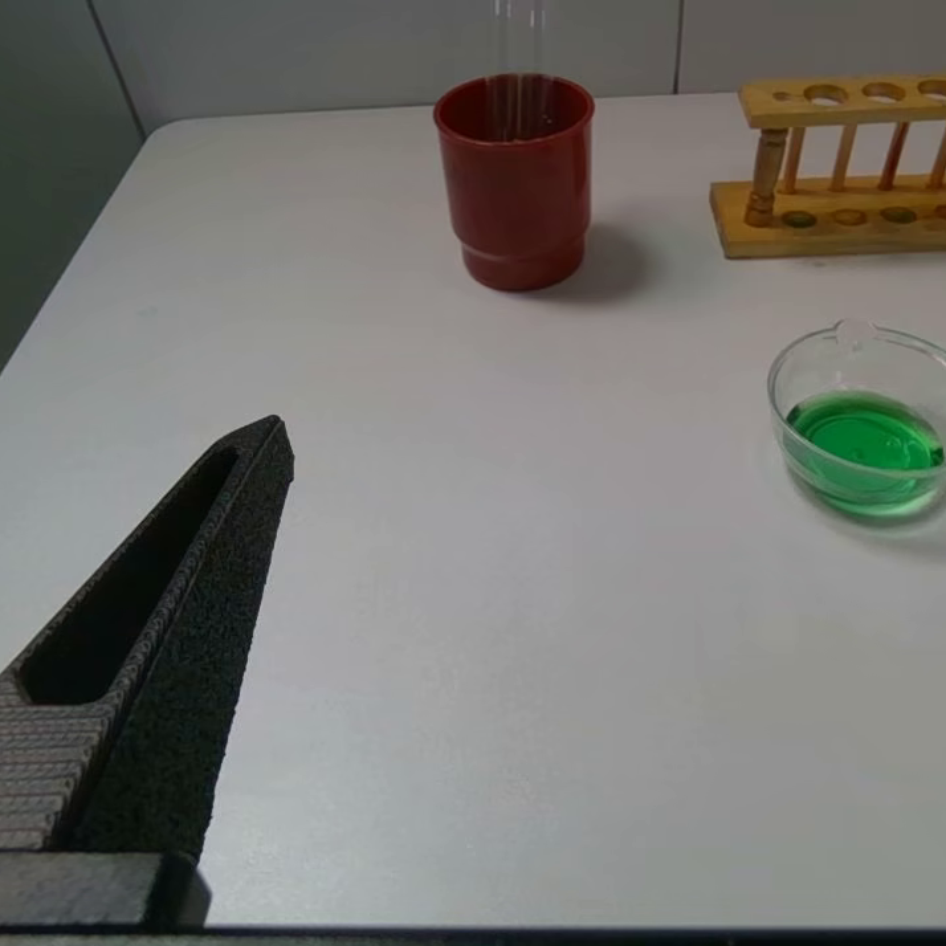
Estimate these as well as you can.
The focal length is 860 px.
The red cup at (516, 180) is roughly 2.9 in across.
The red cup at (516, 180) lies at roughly 16.5 in from the camera.
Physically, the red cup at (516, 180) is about 4.6 in in length.
